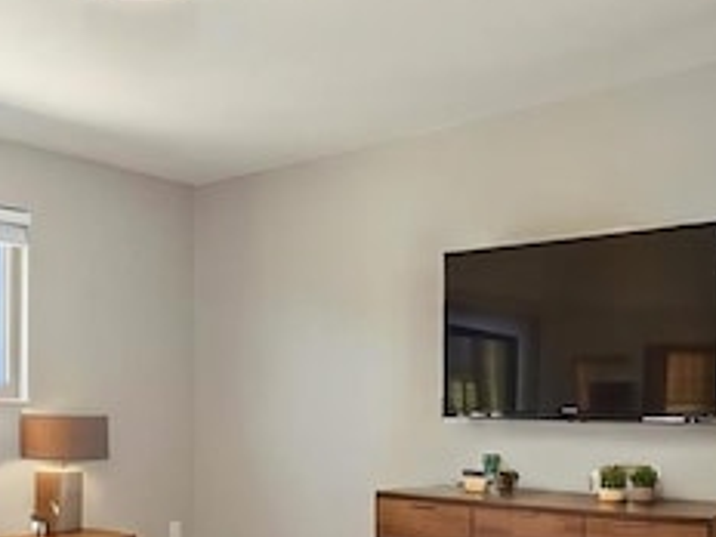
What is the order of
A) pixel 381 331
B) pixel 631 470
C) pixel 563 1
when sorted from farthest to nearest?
pixel 381 331, pixel 631 470, pixel 563 1

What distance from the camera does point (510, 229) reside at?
492 centimetres

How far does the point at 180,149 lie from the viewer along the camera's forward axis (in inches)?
206

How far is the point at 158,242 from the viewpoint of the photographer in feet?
18.7

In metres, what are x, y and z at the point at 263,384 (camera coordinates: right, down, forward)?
(-0.54, 0.66, 5.56)

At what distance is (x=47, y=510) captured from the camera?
4.50 metres

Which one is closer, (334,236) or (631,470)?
(631,470)

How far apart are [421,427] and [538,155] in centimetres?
138

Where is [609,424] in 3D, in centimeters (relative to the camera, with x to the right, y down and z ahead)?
(105, 70, 454)

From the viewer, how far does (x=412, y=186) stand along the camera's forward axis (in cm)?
523

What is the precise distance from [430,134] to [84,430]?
227 cm

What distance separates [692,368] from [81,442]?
265 cm

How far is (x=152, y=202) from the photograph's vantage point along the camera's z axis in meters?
5.70

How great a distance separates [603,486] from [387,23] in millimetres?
2067

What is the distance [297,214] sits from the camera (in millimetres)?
5576

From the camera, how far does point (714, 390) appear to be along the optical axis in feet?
13.9

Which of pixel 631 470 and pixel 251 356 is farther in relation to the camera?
pixel 251 356

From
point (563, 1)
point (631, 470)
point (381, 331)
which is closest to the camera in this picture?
point (563, 1)

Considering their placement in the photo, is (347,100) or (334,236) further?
(334,236)

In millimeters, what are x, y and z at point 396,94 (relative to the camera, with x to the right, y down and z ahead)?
(127, -737, 4549)

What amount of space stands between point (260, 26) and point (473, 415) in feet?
6.94

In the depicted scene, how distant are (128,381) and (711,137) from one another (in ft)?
9.83

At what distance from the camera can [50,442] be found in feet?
14.7
